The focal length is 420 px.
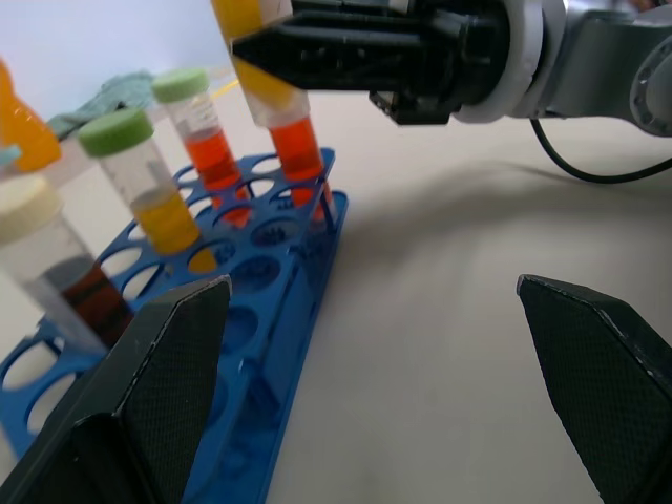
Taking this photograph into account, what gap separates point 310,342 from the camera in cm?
22.4

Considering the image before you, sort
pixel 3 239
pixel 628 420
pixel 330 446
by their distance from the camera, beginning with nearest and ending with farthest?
pixel 628 420
pixel 3 239
pixel 330 446

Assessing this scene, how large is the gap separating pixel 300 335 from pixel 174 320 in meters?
0.151

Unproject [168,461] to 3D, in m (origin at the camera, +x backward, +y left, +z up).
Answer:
(-0.067, 0.027, -0.034)

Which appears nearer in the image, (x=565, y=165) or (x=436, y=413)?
(x=436, y=413)

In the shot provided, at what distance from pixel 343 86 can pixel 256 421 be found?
0.496ft

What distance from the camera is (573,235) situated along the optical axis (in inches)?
9.57

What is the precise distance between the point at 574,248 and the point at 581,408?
0.605ft

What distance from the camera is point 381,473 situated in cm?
16.3

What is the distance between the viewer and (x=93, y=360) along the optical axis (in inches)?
7.47

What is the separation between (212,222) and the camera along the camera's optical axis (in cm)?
26.2

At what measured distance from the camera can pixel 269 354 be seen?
18.6cm

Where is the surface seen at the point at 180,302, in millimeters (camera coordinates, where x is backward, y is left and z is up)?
(-76, 29, -9)

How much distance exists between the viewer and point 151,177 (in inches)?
8.69

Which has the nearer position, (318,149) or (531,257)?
(531,257)

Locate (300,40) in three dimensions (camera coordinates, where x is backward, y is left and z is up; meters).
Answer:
(-0.156, 0.014, 0.081)

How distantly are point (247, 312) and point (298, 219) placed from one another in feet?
0.231

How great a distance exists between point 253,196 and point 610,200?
239 mm

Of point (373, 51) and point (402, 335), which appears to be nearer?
point (373, 51)

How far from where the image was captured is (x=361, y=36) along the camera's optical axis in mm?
160

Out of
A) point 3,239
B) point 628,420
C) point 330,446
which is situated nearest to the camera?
point 628,420

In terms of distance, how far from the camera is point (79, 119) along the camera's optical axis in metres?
0.672

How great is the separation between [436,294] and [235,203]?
0.142m
